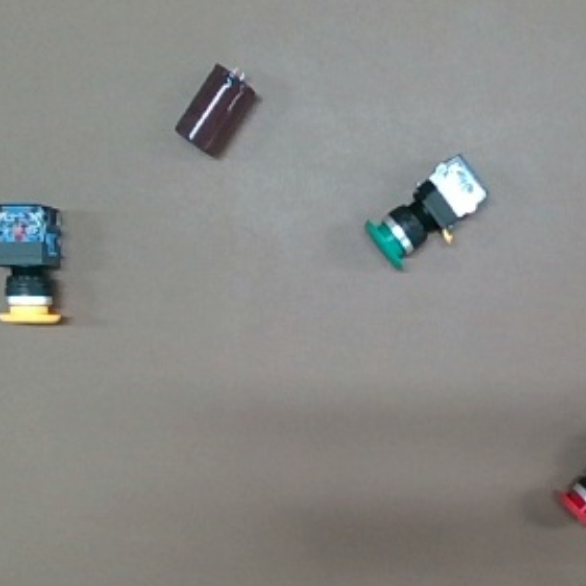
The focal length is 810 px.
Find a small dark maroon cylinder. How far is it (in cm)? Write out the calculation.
Position in the image: (224, 99)
Edge pixels: (194, 145), (240, 75)
Size in the image = sqrt((240 - 194)^2 + (145 - 75)^2) = 84 px
True size ≈ 5.3 cm
Distance = focal length * true size / size in the image = 810 * 5.3 / 84 = 51.1 cm
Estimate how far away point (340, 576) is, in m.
0.591
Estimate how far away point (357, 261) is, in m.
0.552
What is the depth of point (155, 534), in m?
0.587
